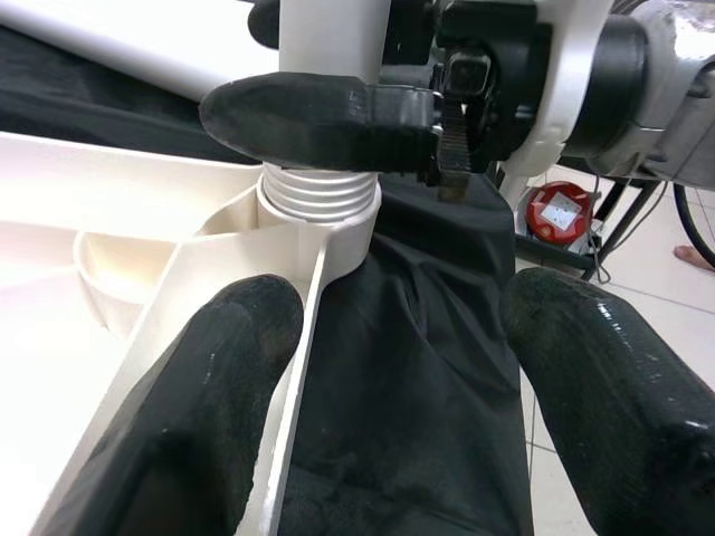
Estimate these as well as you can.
I'm checking: the spot at pixel [229, 230] further than 44 centimetres from the camera?
no
How far is the spot at pixel [589, 434] from me, looking through this camera, in centimeters? No need to be exact.
It's 7 centimetres away.
For the spot at pixel [182, 95] and the corner socket at [334, 239], how much farther from the camera is the first, in centimeters? No need to be exact.
By about 10 centimetres.
